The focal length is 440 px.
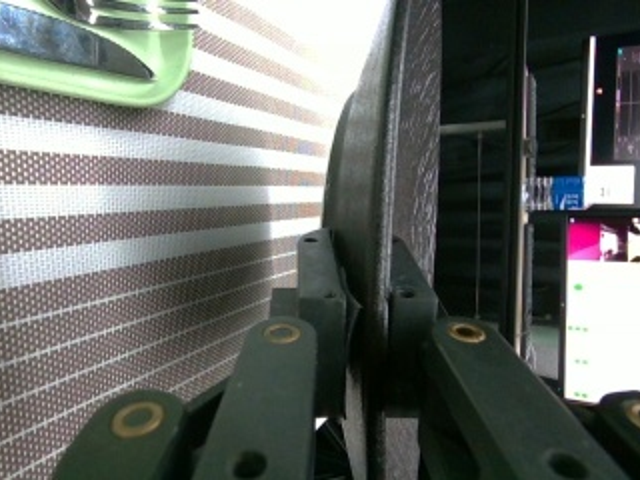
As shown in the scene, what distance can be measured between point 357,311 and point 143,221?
13.4 centimetres

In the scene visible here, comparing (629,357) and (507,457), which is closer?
(507,457)

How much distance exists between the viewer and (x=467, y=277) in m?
1.743

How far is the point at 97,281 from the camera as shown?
16.6 cm

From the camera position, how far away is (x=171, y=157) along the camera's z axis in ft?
0.651

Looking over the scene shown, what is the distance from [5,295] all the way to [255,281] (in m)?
0.137

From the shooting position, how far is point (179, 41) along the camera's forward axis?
18.7cm

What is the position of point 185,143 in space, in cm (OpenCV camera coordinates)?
(-6.5, -4.7, 20.7)

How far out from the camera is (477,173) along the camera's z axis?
5.493 feet

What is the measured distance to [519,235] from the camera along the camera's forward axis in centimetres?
110.9

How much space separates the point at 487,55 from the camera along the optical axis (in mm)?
1669

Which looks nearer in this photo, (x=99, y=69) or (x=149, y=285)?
(x=99, y=69)

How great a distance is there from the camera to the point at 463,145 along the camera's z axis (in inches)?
66.37

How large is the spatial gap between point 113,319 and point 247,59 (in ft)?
0.527

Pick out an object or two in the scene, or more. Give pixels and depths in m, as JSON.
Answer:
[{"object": "plate", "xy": [171, 69], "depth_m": 0.184}]

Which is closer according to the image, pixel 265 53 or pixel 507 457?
pixel 507 457

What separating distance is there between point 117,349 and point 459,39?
1828 millimetres

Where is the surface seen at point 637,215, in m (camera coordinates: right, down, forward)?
(0.988, -0.078, 1.369)
